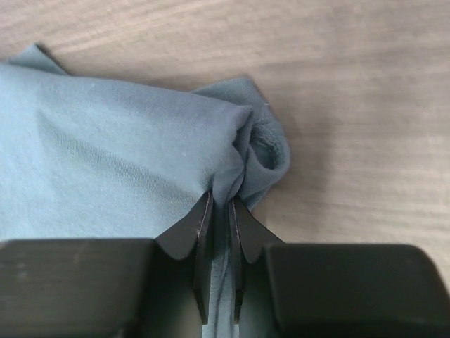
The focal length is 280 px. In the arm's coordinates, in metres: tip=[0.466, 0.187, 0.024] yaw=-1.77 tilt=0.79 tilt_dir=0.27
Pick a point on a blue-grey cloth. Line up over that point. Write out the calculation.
Blue-grey cloth: pixel (110, 158)
Where the gripper would land: (224, 199)
Error right in the image ≈ -0.078 m
Error up in the image ≈ 0.019 m
Image right, in the arm's axes = (cos(yaw), sin(yaw)) = (cos(-1.77), sin(-1.77)) = (-0.198, -0.980)
Image up, in the arm's axes = (-sin(yaw), cos(yaw)) = (0.980, -0.198)
Move = error right * image right + error up * image up = -0.078 * (-0.198, -0.980) + 0.019 * (0.980, -0.198) = (0.034, 0.073) m
Goal = tip + move = (0.466, 0.187) + (0.034, 0.073) = (0.500, 0.260) m
Length of the move = sqrt(0.034^2 + 0.073^2) = 0.081 m
Lined up before the move (within 0.02 m)? 0.081 >= 0.02, so no
